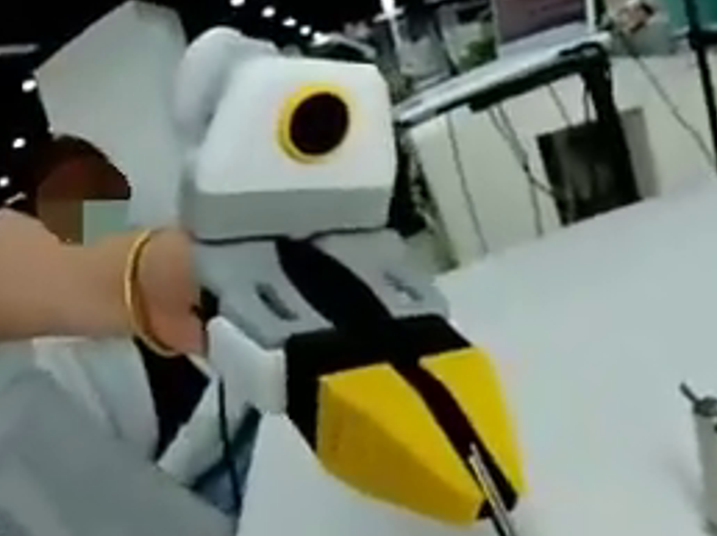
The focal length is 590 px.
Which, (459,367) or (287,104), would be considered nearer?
(459,367)

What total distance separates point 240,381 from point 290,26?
17.648ft

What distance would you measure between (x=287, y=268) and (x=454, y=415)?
0.098m

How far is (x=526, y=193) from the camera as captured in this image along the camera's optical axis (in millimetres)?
2113

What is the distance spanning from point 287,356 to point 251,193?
0.222 ft

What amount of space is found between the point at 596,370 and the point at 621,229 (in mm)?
237

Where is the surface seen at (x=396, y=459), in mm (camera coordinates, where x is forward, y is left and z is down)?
(129, -8, 43)

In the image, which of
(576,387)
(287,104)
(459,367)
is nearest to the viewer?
(459,367)

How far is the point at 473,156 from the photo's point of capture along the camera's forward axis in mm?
2131

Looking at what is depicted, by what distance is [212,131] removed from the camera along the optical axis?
0.193 metres

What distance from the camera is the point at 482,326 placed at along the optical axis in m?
0.441

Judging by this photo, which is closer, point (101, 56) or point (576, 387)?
point (576, 387)

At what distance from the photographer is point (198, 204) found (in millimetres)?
194

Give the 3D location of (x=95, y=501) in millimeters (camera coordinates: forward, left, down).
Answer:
(293, 157, 117)

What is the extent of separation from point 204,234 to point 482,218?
2077 mm

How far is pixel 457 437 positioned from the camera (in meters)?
0.138

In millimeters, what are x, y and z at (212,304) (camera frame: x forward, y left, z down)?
(182, 46, 9)

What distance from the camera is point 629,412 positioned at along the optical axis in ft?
0.896

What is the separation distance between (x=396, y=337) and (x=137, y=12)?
452.5cm

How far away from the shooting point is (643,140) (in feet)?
6.477

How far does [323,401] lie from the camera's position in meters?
0.142

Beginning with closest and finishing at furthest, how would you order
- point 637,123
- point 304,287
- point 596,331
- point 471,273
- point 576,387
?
point 304,287
point 576,387
point 596,331
point 471,273
point 637,123

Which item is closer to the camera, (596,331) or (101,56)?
(596,331)
